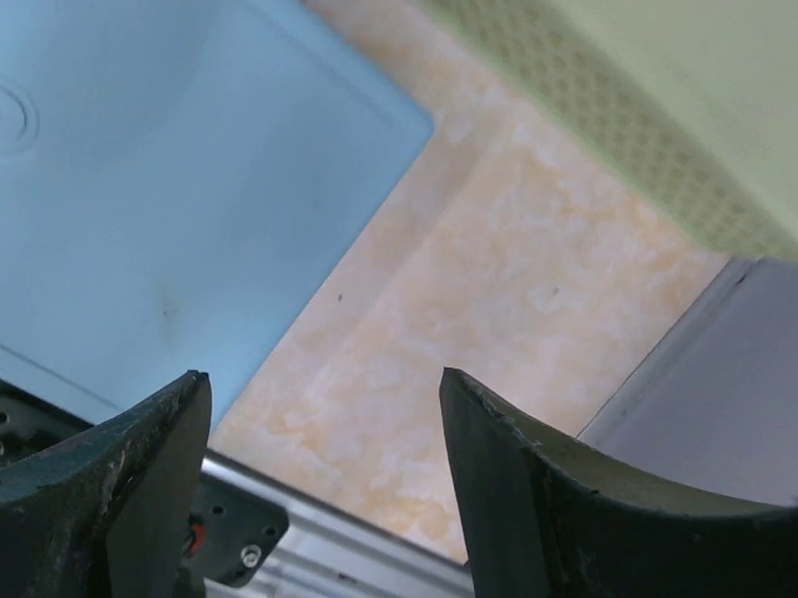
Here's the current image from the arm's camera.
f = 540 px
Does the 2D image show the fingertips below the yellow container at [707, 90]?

Yes.

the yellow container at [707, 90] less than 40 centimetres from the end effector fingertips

Yes.

